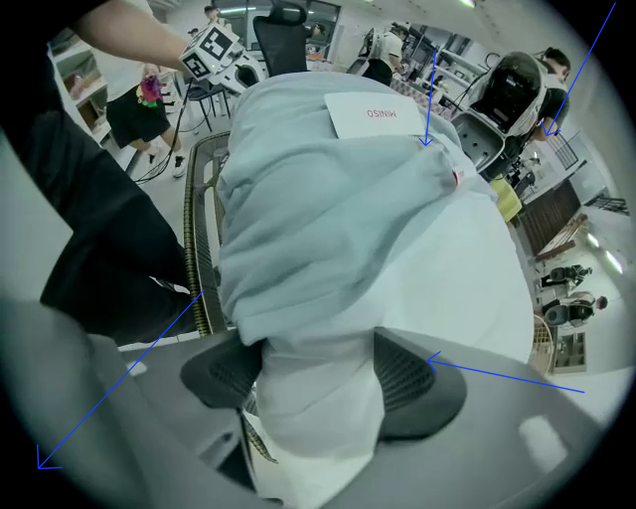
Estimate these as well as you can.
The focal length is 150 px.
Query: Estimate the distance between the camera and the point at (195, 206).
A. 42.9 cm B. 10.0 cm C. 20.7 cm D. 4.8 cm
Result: C
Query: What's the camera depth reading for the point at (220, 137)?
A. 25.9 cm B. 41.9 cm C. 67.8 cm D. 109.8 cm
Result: A
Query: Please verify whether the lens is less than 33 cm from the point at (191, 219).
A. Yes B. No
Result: A
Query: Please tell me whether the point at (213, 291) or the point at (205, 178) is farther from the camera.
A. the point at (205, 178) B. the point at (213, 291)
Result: A
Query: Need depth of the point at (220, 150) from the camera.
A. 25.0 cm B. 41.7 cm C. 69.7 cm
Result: A
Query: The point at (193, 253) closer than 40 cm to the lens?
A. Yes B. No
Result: A
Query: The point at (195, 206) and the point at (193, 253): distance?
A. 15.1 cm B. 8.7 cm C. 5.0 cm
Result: B
